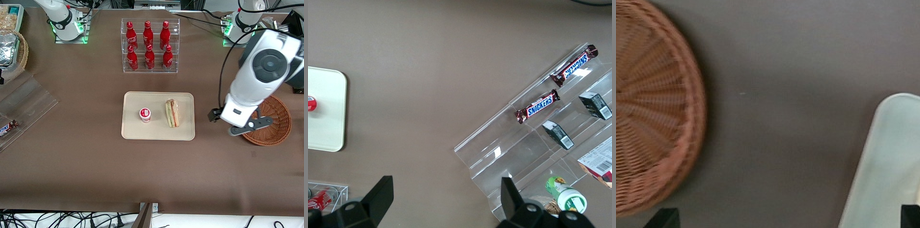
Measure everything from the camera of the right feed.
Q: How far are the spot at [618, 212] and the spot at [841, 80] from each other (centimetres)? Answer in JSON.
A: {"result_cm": 32}
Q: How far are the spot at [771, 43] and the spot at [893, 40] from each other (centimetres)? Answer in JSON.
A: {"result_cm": 15}
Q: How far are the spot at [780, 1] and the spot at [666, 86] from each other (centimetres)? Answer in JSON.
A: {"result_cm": 18}
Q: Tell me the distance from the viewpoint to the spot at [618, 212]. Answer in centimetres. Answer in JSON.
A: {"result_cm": 51}
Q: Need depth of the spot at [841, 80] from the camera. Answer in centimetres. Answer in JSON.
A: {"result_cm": 47}
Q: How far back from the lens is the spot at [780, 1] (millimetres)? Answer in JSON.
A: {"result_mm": 465}
